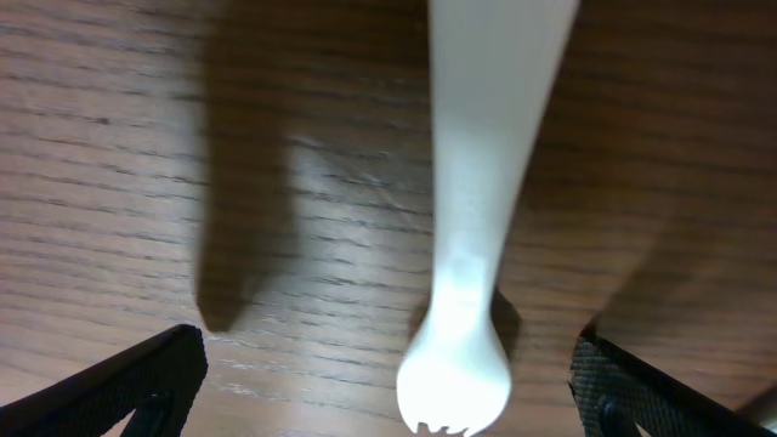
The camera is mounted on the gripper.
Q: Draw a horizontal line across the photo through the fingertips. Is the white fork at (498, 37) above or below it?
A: above
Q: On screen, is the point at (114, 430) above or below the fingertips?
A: below
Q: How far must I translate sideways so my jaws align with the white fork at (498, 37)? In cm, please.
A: 1.7cm to the right
